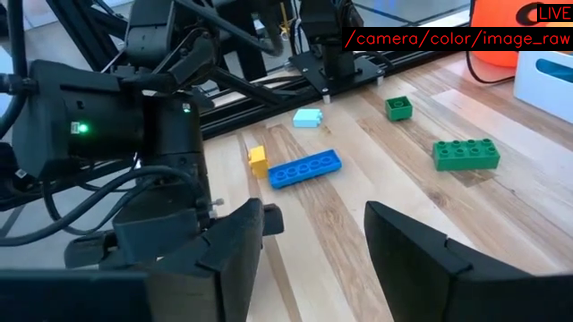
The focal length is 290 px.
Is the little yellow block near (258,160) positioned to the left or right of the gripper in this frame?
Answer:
Left
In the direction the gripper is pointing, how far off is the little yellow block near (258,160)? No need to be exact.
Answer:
274mm
